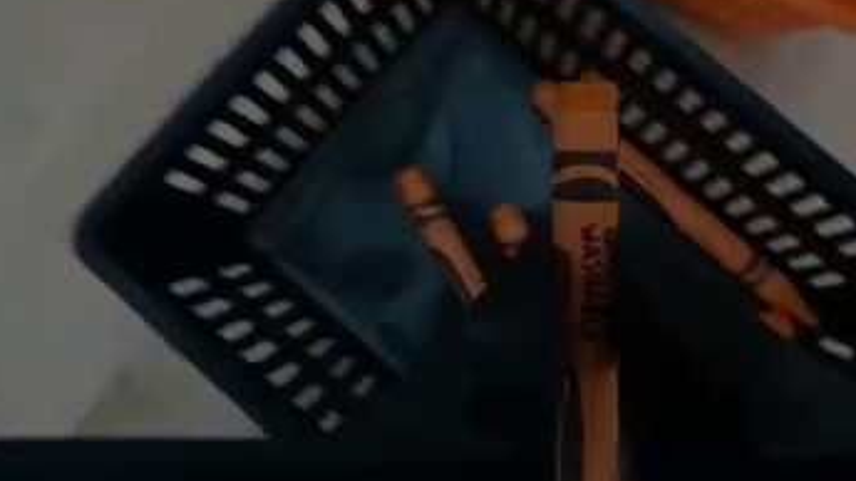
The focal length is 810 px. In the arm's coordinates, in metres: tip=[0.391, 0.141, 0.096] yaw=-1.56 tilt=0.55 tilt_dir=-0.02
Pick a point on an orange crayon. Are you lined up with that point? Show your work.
Orange crayon: pixel (574, 224)
Spot straight below the gripper: (544, 283)
Gap right in the image ≈ -0.003 m
Gap up in the image ≈ 0.006 m
Image right, in the arm's axes = (cos(yaw), sin(yaw)) = (cos(-1.56), sin(-1.56)) = (0.011, -1.000)
Image up, in the arm's axes = (-sin(yaw), cos(yaw)) = (1.000, 0.011)
Move = gap right · image right + gap up · image up = -0.003 · (0.011, -1.000) + 0.006 · (1.000, 0.011) = (0.006, 0.003) m
Goal = tip + move = (0.391, 0.141) + (0.006, 0.003) = (0.397, 0.144) m
Distance to move = √(0.006² + 0.003²) = 0.007 m
Lined up (within 0.02 m)? 0.007 < 0.02, so yes
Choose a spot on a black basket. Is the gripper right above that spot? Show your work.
Black basket: pixel (227, 224)
Spot straight below the gripper: (544, 283)
Gap right in the image ≈ -0.079 m
Gap up in the image ≈ 0.014 m
Image right, in the arm's axes = (cos(yaw), sin(yaw)) = (cos(-1.56), sin(-1.56)) = (0.011, -1.000)
Image up, in the arm's axes = (-sin(yaw), cos(yaw)) = (1.000, 0.011)
Move = gap right · image right + gap up · image up = -0.079 · (0.011, -1.000) + 0.014 · (1.000, 0.011) = (0.013, 0.079) m
Goal = tip + move = (0.391, 0.141) + (0.013, 0.079) = (0.404, 0.220) m
Distance to move = √(0.013² + 0.079²) = 0.080 m
Lined up (within 0.02 m)? 0.080 ≥ 0.02, so no
